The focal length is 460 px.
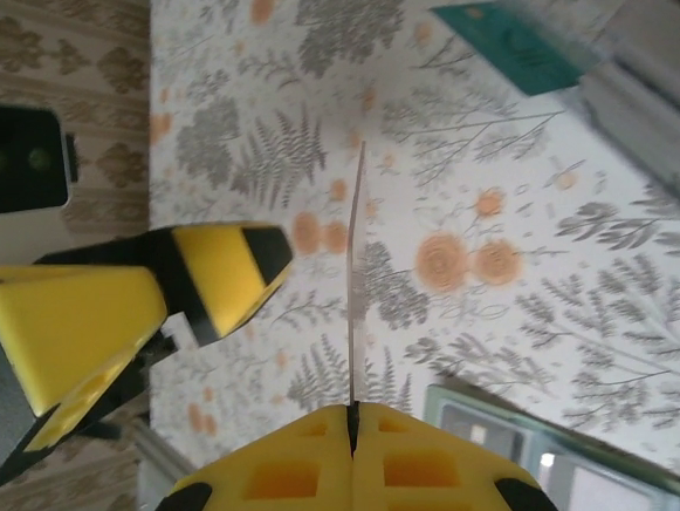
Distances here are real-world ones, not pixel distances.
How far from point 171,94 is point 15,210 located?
48.7cm

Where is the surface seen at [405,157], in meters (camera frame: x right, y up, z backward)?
(0.048, 0.072, -0.337)

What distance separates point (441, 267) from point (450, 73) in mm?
132

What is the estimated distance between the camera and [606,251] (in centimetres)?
24.3

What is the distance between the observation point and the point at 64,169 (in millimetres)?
193

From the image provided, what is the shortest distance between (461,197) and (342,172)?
116 millimetres

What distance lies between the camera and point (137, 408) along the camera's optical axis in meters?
0.749

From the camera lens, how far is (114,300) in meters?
0.120

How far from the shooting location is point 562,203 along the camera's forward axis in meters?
0.258

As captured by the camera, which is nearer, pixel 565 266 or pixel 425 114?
pixel 565 266

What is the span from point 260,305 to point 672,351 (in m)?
0.206

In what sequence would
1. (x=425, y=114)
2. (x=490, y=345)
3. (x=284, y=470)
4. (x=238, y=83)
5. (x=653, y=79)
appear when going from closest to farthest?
(x=284, y=470) < (x=653, y=79) < (x=490, y=345) < (x=425, y=114) < (x=238, y=83)

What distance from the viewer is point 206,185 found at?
55.1 cm

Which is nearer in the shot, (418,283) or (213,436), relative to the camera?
(418,283)

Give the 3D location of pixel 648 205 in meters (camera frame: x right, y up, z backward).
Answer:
(0.157, 0.025, -0.228)

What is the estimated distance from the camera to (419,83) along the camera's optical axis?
32.5cm

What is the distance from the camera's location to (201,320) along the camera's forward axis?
0.219 metres

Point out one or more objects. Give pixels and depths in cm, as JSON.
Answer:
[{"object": "card holder", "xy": [554, 470], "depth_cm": 25.3}]
